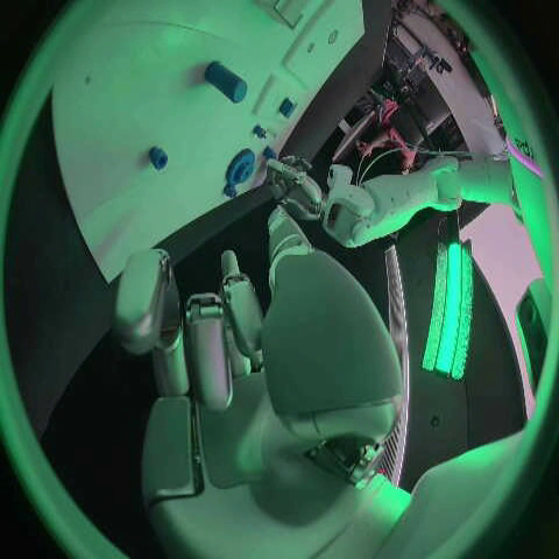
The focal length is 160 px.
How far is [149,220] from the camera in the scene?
0.149 metres

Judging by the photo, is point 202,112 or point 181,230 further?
point 181,230

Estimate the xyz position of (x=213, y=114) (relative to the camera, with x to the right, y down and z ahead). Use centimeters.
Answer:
(-6.4, -13.7, 12.1)

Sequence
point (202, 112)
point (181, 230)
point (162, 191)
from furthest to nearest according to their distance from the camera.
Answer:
point (181, 230) → point (162, 191) → point (202, 112)

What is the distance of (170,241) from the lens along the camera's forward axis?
233 mm

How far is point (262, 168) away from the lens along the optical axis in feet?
1.089

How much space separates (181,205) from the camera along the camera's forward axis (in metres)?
0.189

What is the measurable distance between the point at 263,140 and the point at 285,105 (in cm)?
7.4

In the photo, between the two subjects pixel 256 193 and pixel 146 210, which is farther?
pixel 256 193

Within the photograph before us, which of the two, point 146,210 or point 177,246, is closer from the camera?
point 146,210

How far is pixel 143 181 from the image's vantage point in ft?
0.343

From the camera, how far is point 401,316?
58.23 inches

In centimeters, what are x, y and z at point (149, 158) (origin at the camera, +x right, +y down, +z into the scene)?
(-10.6, -8.2, 9.2)

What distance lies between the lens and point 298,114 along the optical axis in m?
0.251

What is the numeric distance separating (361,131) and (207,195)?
164.7cm

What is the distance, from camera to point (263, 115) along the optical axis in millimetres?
177

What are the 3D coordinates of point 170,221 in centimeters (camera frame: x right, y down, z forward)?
(-15.1, -6.7, 19.2)

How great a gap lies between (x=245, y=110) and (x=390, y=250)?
2.830 metres

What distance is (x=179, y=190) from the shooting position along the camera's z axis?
6.52 inches

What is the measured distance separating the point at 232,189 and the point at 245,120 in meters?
0.110

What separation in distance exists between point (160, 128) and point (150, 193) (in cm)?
6.2

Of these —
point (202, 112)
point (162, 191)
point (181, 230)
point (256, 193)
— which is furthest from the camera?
point (256, 193)
